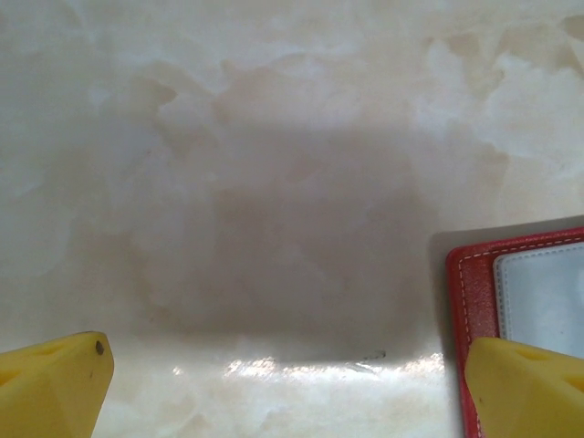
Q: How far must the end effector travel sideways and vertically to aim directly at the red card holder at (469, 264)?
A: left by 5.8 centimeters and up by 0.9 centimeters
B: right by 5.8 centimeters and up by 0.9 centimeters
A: B: right by 5.8 centimeters and up by 0.9 centimeters
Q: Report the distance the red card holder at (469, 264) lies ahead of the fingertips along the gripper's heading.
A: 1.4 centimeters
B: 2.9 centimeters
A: B: 2.9 centimeters
